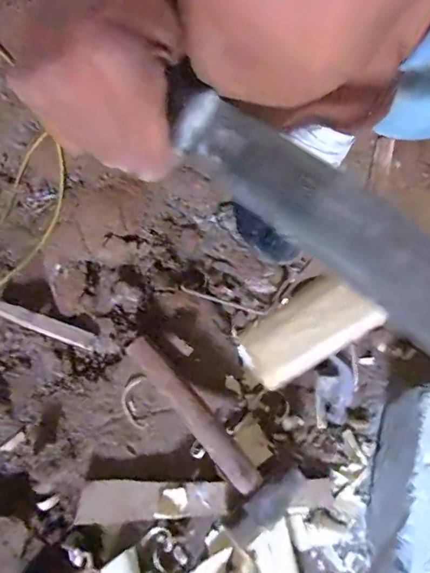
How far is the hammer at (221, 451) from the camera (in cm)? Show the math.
Edges: (127, 347), (288, 508)
True span across the view ≈ 24.6 cm
Span in the image = √((288 - 127)² + (508 - 347)²) = 228 px
Focal length ≈ 420 px
Distance from the camera = focal length · true span / span in the image = 420 · 24.6 / 228 = 45.3 cm
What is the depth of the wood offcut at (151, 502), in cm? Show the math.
Edges: (78, 502), (227, 497)
True span across the view ≈ 15.7 cm
Span in the image = √((227 - 78)² + (502 - 497)²) = 149 px
Distance from the camera = focal length · true span / span in the image = 420 · 15.7 / 149 = 44.3 cm
